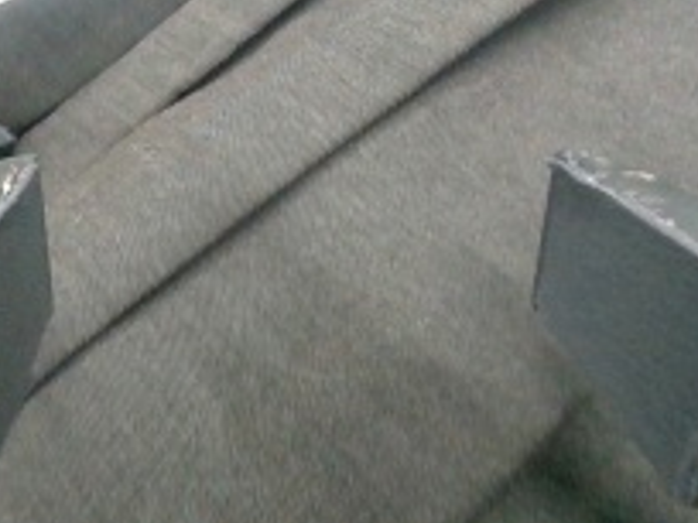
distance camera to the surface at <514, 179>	13.5 cm
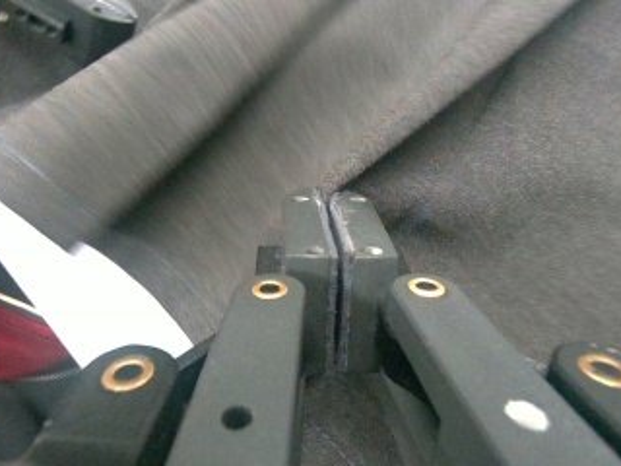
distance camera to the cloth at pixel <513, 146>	16.7 cm
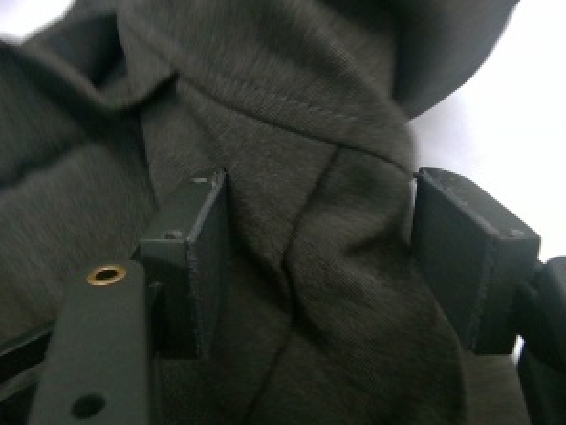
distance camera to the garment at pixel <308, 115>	11.6 cm
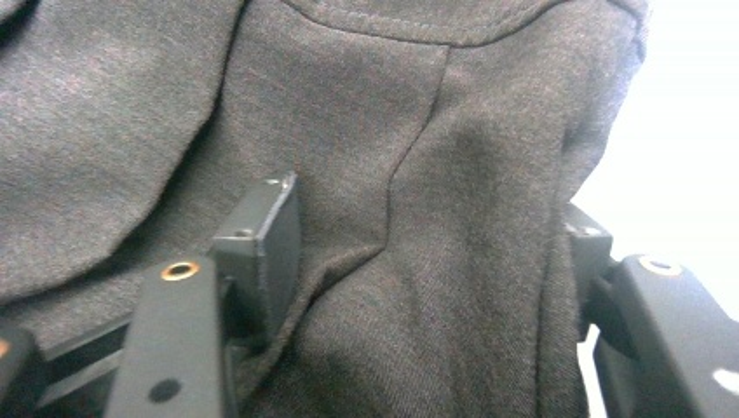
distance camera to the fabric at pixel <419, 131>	12.2 cm
